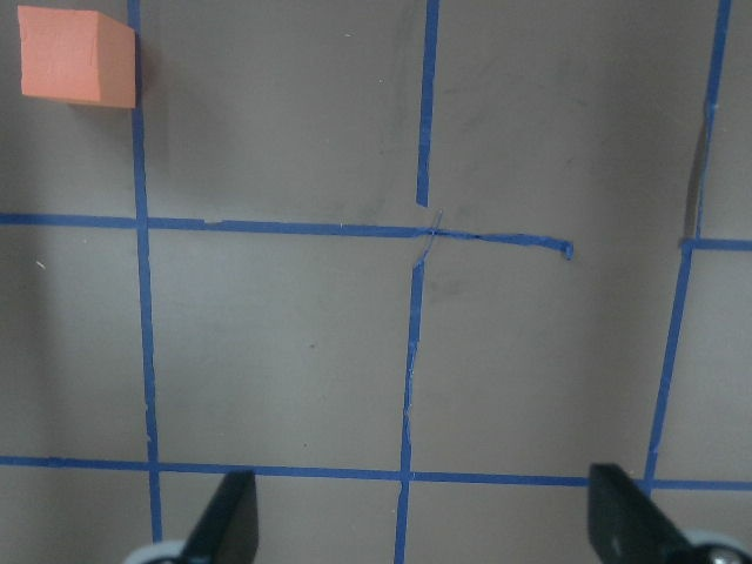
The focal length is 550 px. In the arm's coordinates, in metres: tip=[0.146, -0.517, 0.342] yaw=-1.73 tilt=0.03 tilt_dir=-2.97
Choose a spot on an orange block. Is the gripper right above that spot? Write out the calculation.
Orange block: at (76, 52)
Where the gripper would land: (391, 299)
Error right in the picture: about -0.227 m
Error up in the picture: about 0.199 m
Picture right, in the arm's axes = (cos(yaw), sin(yaw)) = (cos(-1.73), sin(-1.73)) = (-0.159, -0.987)
Picture up, in the arm's axes = (-sin(yaw), cos(yaw)) = (0.987, -0.159)
Move = error right * picture right + error up * picture up = -0.227 * (-0.159, -0.987) + 0.199 * (0.987, -0.159) = (0.233, 0.192) m
New position = tip + move = (0.146, -0.517) + (0.233, 0.192) = (0.379, -0.325) m
Distance to move = sqrt(0.233^2 + 0.192^2) = 0.302 m
Lined up (within 0.02 m)? 0.302 >= 0.02, so no
